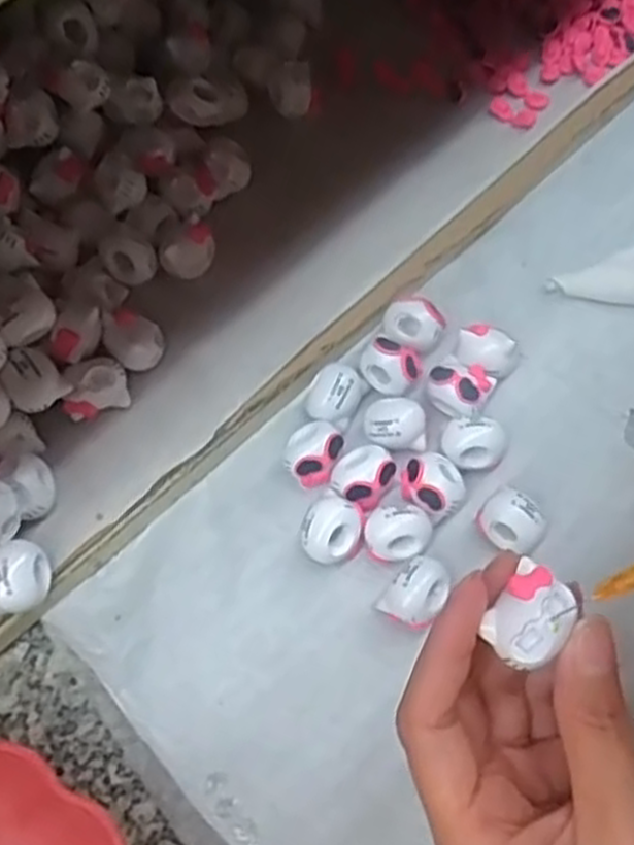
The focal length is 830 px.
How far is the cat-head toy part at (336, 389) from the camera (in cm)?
33.9
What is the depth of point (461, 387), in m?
0.329
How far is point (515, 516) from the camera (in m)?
0.308
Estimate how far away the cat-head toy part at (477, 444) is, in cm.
33.0
